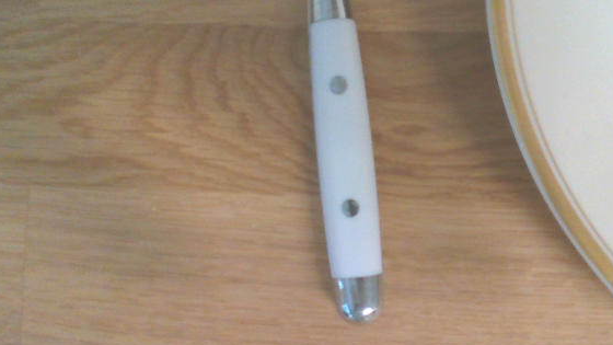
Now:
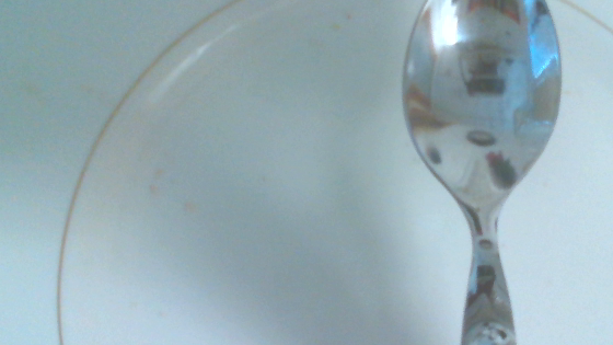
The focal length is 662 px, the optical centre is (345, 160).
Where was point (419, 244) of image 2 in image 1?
out of view
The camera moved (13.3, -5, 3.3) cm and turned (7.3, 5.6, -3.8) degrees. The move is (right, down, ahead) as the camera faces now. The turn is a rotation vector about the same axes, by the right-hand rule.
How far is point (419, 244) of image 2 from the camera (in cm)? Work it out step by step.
In image 1: out of view, so can't triangulate
Depth by eye ≈ 16.9 cm
